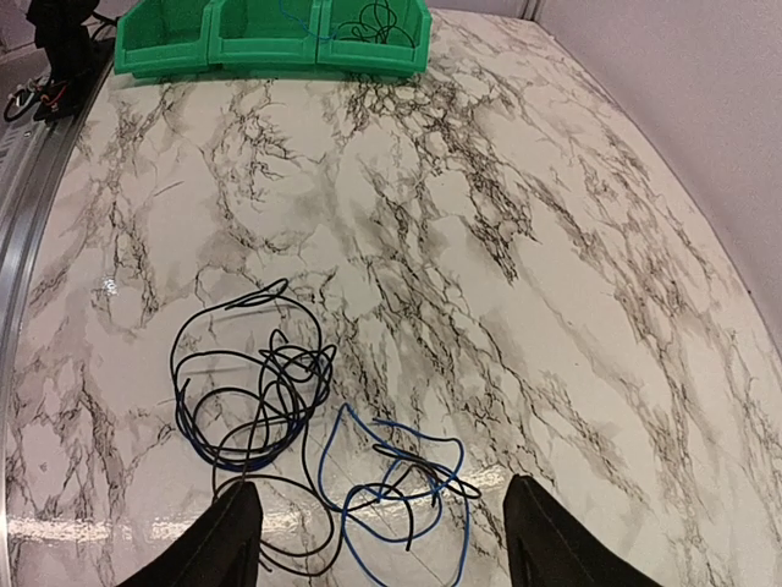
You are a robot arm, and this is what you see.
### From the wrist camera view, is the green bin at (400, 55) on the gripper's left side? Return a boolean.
False

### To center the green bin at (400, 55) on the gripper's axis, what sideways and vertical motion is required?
Right: 2.2 cm and up: 13.8 cm

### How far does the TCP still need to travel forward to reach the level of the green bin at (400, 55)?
42.1 cm

